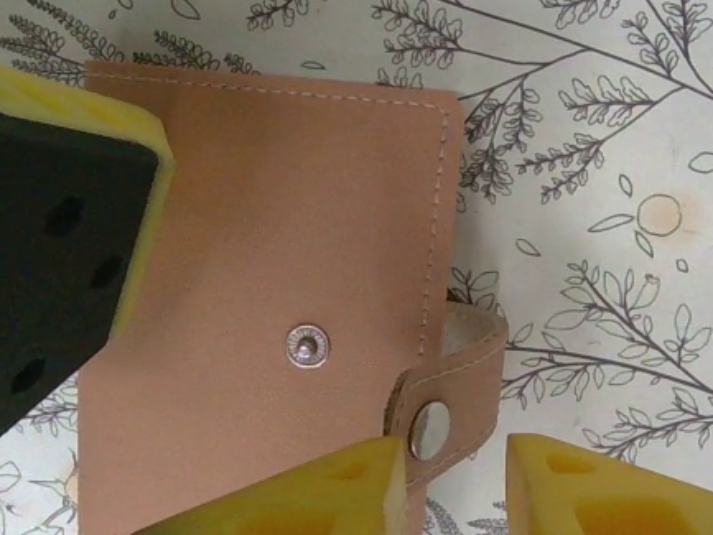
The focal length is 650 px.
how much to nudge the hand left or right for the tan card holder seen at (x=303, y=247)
The left/right displacement of the tan card holder relative to the tool tip is 2.9 centimetres left.
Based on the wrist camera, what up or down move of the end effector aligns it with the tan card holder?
Viewed through the wrist-mounted camera, the tan card holder is displaced vertically from the gripper's boresight by 1.4 centimetres up.
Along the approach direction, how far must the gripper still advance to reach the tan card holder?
Depth-wise, along the approach, the tan card holder lies in front of the fingers by 4.2 centimetres.
